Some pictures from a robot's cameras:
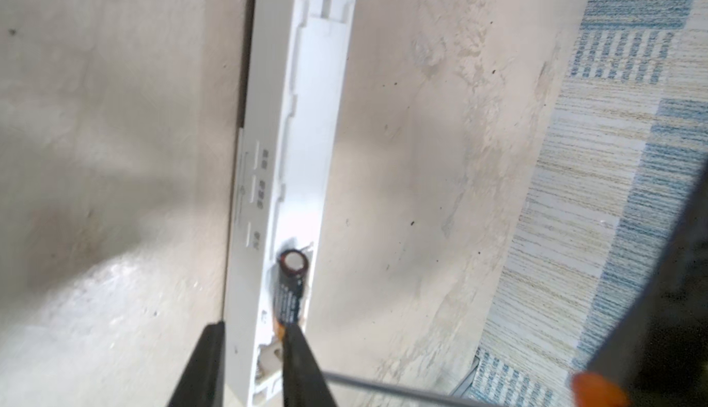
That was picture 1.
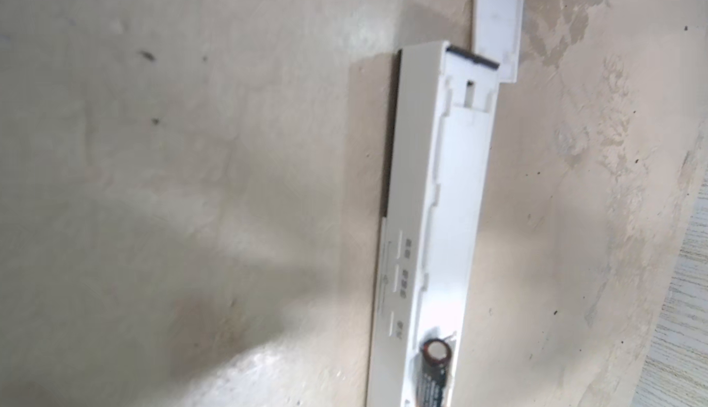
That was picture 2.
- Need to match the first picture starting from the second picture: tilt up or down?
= down
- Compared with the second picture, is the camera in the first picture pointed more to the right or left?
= right
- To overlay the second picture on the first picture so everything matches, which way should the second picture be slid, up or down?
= up
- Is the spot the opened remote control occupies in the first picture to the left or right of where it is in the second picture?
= left
